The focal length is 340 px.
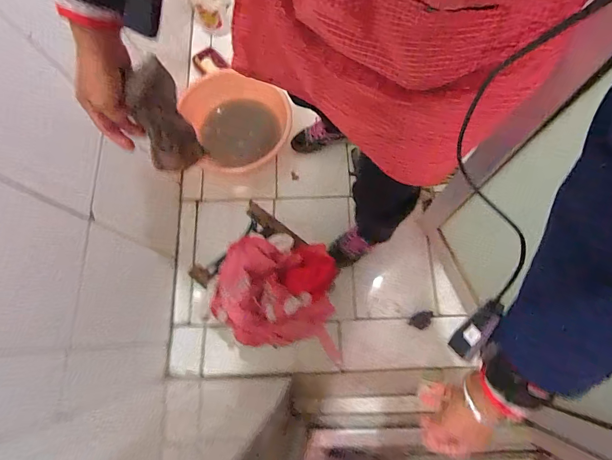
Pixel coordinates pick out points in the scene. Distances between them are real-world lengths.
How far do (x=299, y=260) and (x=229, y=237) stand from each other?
1.429ft

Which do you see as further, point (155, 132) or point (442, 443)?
point (155, 132)

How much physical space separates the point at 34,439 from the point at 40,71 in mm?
616

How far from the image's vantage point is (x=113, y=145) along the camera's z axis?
2.614 feet

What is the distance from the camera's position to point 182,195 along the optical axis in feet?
3.682

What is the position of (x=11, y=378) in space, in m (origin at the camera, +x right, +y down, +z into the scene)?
(-0.453, 0.229, 0.557)

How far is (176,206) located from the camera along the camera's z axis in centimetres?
110.3

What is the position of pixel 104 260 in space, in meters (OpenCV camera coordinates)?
(-0.432, 0.066, 0.770)

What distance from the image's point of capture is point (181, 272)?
1.061 m

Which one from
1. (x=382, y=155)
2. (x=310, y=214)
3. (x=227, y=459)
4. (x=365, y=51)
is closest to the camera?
(x=365, y=51)

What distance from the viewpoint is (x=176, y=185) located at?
3.639 ft

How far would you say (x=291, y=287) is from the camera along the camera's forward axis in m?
0.719

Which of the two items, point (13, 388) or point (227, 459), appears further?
point (227, 459)

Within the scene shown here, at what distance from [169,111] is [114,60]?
0.088m

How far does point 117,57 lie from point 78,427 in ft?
2.135

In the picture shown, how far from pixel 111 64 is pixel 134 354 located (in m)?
0.690

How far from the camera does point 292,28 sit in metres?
0.469

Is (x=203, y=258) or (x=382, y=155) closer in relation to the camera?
(x=382, y=155)

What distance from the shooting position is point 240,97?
3.819 feet

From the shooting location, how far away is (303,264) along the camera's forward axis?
74.6 centimetres

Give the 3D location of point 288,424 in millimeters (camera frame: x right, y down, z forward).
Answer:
(-44, 522, 925)

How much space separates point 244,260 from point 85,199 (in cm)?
33.3

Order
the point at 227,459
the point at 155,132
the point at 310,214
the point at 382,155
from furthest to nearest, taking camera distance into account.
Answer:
the point at 310,214 → the point at 227,459 → the point at 382,155 → the point at 155,132
